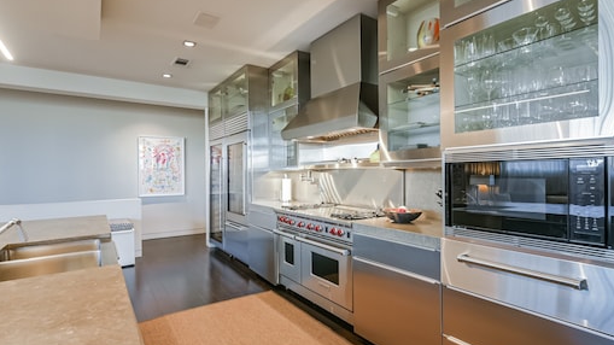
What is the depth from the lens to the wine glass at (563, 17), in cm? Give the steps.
Edges: (560, 7), (569, 30)
Actual size across the view ≈ 13.0 cm
Apparent size = √((569 − 560)² + (30 − 7)²) = 25 px
Focal length ≈ 320 px
Distance from the camera = focal length × actual size / apparent size = 320 × 13.0 / 25 = 166.4 cm
